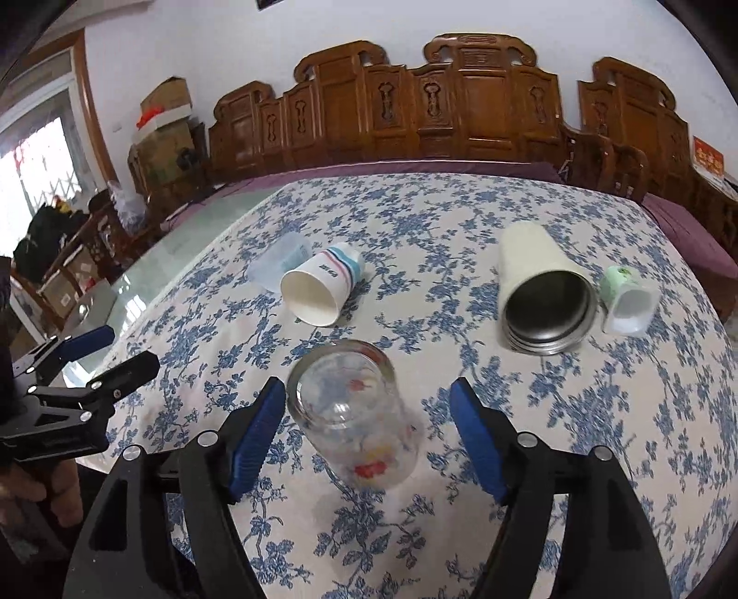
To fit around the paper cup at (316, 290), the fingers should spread 5.8 centimeters.
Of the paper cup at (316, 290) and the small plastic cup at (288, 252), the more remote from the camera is the small plastic cup.
